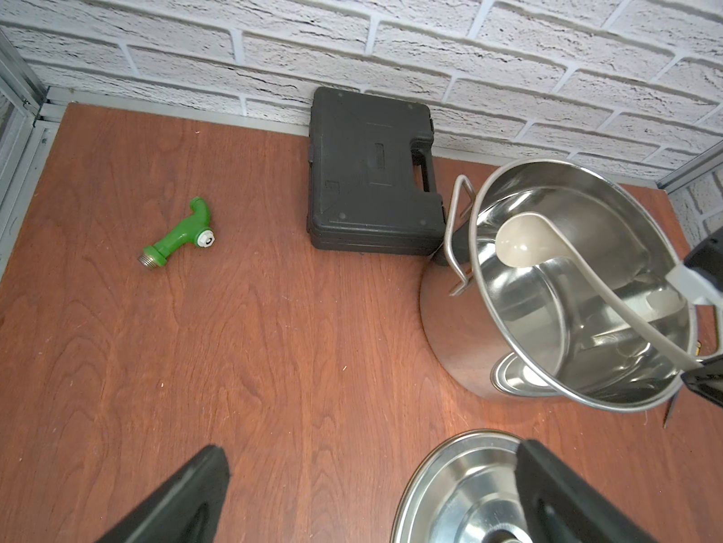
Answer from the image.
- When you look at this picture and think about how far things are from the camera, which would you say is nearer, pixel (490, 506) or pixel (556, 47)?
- pixel (490, 506)
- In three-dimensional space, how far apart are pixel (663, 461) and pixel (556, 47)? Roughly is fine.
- 58 centimetres
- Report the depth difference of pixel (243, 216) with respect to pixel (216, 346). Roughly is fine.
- 7 centimetres
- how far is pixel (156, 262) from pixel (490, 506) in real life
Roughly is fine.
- 48 centimetres
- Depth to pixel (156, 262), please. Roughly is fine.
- 37 centimetres
